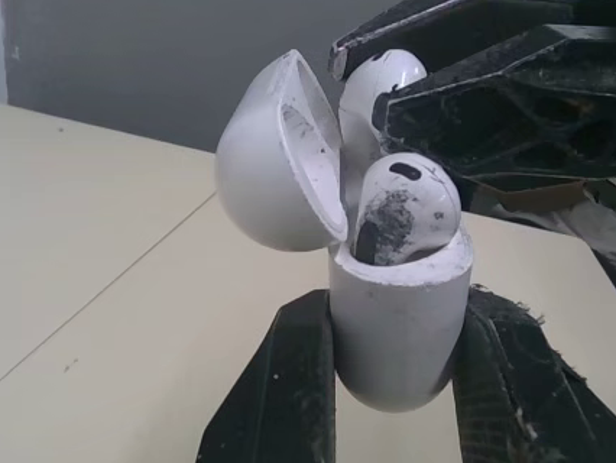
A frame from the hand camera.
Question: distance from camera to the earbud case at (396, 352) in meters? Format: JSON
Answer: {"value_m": 0.077}

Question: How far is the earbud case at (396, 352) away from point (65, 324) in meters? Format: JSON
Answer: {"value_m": 0.306}

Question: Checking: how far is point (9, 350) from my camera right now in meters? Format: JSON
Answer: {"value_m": 0.313}

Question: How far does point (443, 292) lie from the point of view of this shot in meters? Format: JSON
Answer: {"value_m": 0.073}

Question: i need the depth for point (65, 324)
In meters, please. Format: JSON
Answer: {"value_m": 0.339}

